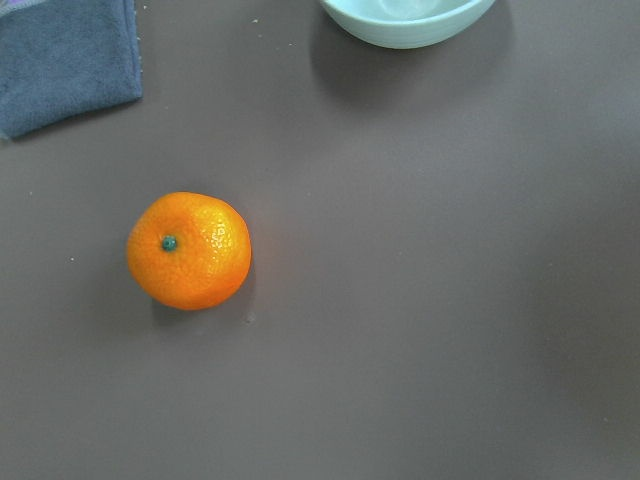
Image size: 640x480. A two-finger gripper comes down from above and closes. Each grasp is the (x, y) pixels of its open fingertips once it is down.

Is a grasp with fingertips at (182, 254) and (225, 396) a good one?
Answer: No

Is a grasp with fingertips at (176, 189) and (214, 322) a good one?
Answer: Yes

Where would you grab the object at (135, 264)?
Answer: [[167, 321], [225, 186]]

